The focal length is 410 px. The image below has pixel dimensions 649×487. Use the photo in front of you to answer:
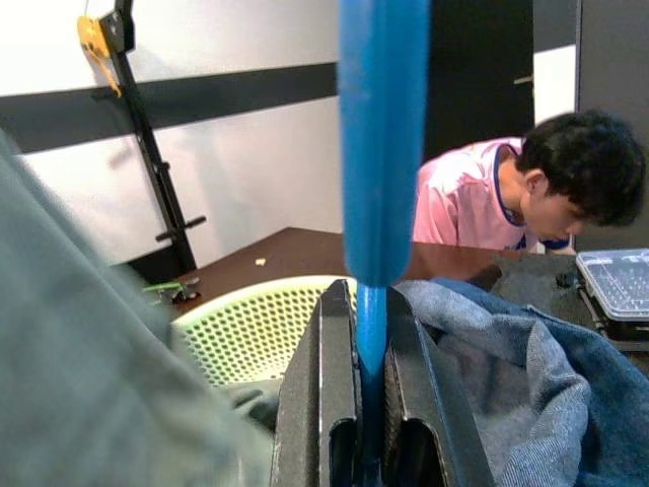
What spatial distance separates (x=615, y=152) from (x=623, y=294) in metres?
0.363

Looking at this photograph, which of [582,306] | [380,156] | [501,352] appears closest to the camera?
[380,156]

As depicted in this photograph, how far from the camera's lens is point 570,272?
55.1 cm

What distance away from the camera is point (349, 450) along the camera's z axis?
66mm

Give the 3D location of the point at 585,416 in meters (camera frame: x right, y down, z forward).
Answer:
(0.101, 0.069, 0.158)

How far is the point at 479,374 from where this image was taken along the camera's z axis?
0.226 meters

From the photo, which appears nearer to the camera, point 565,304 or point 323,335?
point 323,335

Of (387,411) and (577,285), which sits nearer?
(387,411)

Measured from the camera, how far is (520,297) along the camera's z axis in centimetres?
55.8

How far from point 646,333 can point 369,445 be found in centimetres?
45.5

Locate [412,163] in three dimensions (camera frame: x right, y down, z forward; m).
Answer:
(0.013, -0.011, 0.063)

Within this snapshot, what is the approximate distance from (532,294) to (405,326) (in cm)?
55.1

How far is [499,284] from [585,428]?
47.8cm

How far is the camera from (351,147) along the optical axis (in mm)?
63

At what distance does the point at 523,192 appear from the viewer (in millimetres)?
829

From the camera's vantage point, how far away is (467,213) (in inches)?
35.66

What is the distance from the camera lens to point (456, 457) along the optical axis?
0.062 meters

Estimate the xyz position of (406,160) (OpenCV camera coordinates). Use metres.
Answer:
(0.012, -0.012, 0.062)

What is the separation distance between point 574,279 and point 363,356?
55.2 centimetres

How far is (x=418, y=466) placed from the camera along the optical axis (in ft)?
0.216

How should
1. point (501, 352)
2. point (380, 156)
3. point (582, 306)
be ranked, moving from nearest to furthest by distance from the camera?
point (380, 156), point (501, 352), point (582, 306)

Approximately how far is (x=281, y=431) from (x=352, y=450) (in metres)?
0.012

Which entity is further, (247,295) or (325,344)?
(247,295)
